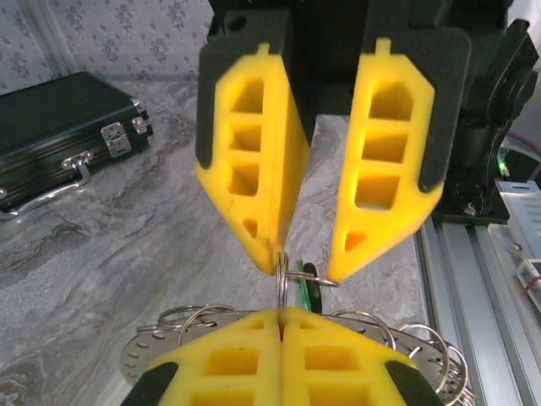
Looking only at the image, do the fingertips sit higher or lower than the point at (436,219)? Lower.
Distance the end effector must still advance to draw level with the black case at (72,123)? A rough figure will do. Approx. 32cm.
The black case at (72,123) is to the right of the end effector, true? No.
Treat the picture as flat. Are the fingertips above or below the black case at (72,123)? Below.
